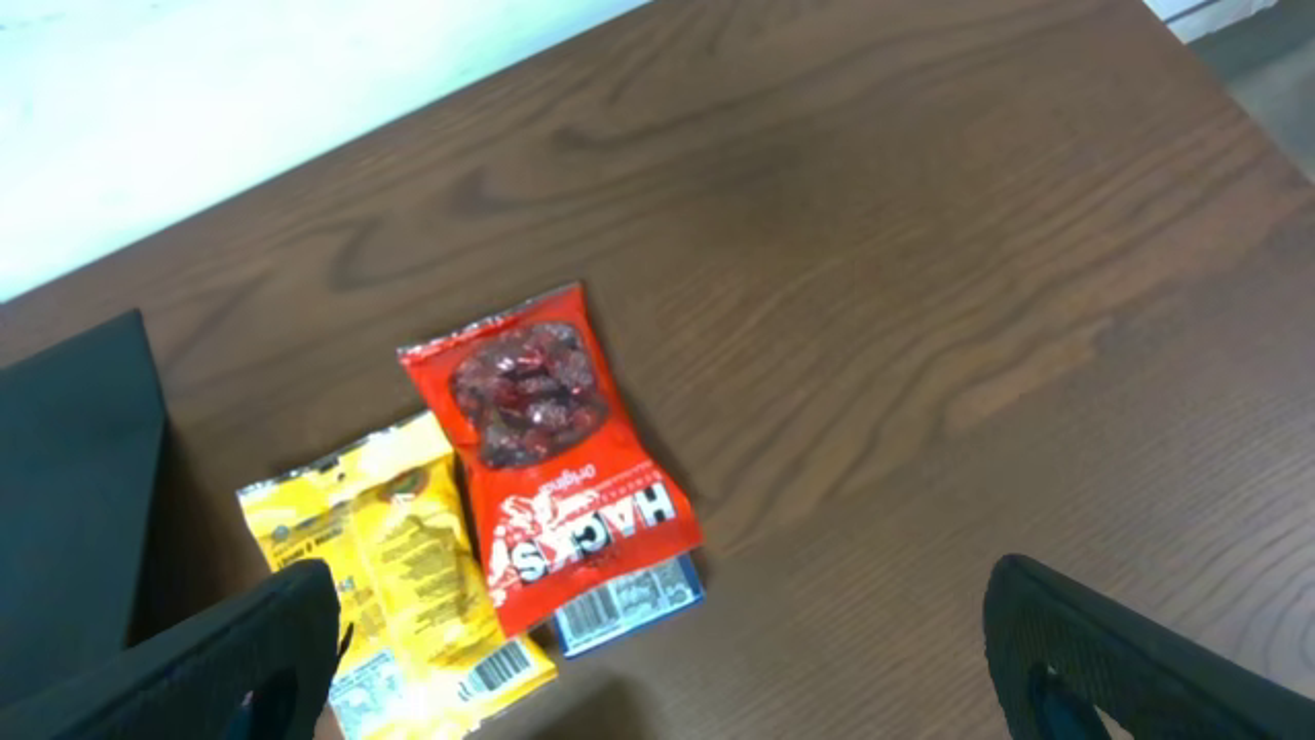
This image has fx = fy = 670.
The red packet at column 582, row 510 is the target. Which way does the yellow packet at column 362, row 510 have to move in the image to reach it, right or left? right
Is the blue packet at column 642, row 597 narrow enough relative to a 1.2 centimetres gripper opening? no
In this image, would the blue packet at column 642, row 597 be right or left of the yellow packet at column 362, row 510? right
